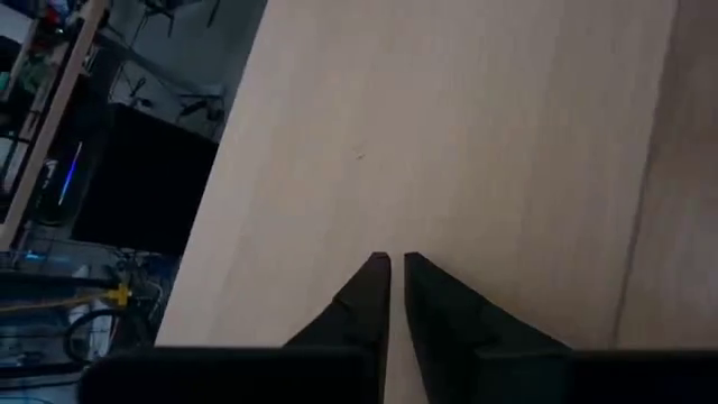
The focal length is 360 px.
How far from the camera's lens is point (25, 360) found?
2041mm

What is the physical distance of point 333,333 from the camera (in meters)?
0.060

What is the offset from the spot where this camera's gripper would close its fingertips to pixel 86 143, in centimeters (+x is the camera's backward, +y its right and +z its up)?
(-138.7, -115.5, 27.9)

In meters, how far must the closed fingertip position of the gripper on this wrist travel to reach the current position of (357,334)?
0.051

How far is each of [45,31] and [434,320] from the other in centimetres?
233.6

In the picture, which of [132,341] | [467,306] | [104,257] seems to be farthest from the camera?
[104,257]

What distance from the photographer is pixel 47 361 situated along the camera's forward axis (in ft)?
6.643

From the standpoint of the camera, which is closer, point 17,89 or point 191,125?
point 17,89

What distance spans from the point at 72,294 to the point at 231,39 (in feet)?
5.622

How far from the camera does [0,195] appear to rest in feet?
5.171

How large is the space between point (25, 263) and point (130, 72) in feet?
4.099

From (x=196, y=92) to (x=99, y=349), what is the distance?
5.065 ft

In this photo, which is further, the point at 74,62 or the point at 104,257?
the point at 104,257

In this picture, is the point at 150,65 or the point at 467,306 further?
the point at 150,65

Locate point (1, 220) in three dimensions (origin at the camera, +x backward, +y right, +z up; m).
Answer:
(-1.549, -1.551, -0.065)

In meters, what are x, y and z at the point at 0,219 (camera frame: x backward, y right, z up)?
(-1.545, -1.551, -0.060)

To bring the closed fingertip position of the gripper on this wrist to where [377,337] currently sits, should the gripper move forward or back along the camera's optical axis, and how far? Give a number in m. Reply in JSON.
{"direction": "back", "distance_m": 0.050}

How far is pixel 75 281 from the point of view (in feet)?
6.489

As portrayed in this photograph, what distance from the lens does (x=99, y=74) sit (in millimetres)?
1968

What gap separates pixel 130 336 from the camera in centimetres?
187.7

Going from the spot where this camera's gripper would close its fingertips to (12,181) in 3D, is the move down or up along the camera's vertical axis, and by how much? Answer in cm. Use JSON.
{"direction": "up", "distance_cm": 12.9}

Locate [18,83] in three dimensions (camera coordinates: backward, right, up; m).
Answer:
(-1.650, -1.574, 0.559)

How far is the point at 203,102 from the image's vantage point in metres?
2.131

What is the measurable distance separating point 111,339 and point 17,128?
112.7 centimetres

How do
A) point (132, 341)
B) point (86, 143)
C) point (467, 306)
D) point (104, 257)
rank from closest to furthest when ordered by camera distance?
1. point (467, 306)
2. point (86, 143)
3. point (132, 341)
4. point (104, 257)

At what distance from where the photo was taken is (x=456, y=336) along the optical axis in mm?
63

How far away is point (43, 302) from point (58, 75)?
3.964 ft
